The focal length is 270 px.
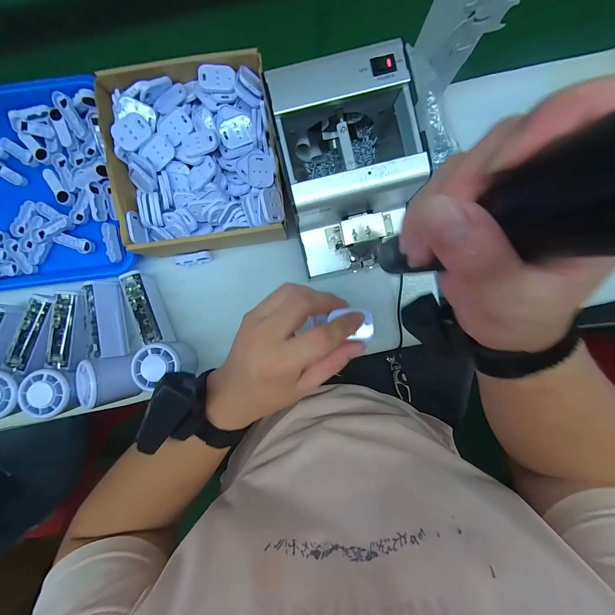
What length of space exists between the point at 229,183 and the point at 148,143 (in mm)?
98

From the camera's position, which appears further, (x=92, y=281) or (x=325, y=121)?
(x=92, y=281)

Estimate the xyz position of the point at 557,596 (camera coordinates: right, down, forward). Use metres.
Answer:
(0.145, 0.168, 0.156)

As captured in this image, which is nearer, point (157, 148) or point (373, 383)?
point (157, 148)

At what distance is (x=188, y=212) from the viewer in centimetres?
32.4

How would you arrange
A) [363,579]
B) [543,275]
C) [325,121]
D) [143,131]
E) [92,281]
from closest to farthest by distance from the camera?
[543,275]
[363,579]
[325,121]
[143,131]
[92,281]

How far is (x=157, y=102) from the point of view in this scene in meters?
0.314

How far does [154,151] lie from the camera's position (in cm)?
31.4

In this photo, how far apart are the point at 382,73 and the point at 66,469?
95.7 centimetres

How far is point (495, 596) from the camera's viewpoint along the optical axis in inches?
6.36

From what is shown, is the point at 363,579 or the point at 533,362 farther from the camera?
the point at 363,579

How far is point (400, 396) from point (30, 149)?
2.070ft

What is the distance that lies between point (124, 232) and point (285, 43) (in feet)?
3.320

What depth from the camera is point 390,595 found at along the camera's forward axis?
0.179m

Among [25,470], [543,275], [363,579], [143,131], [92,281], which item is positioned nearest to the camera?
[543,275]

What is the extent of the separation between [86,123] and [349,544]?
1.827 ft

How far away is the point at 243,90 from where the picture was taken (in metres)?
0.293

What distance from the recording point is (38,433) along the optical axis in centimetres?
57.2

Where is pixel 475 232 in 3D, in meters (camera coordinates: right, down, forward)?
(0.062, -0.028, 0.100)

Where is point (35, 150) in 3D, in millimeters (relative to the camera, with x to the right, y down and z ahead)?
(-358, -207, 353)

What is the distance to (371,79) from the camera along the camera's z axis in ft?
0.754

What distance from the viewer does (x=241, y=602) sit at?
0.570ft

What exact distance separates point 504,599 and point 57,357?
0.477 meters
